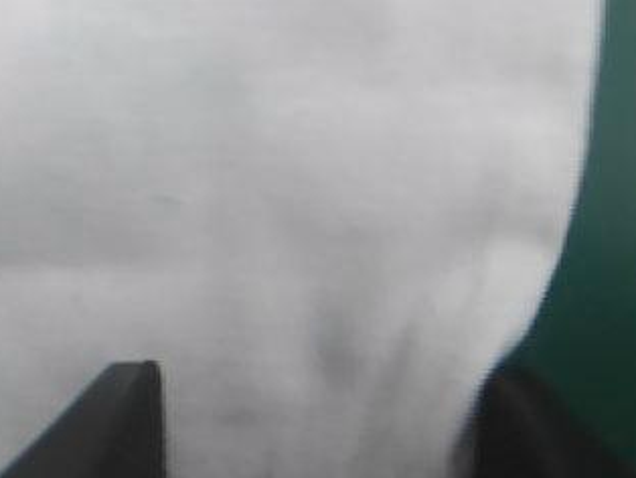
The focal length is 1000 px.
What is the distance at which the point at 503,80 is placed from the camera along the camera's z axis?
11.5 centimetres

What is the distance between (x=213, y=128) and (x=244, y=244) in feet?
0.05

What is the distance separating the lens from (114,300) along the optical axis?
12.6 centimetres

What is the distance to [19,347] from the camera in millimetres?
130

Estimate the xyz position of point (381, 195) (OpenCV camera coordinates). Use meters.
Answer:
(0.007, -0.005, 0.117)

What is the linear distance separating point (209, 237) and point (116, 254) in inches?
0.48

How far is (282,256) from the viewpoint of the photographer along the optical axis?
0.398 feet

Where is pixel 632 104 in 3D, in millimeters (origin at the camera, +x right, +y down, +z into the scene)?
(36, -15, 114)

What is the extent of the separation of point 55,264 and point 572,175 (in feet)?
0.21

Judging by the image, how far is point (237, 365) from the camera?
12.5 centimetres

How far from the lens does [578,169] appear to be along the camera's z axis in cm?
11.6

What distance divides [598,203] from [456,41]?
0.03 meters

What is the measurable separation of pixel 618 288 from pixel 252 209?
0.04m

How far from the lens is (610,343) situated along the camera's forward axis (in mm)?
121

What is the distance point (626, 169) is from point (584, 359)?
2.3 centimetres

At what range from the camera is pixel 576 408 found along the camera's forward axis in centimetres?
12.3

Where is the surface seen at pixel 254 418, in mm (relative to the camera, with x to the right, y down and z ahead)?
(-8, 22, 126)

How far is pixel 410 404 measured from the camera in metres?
0.12
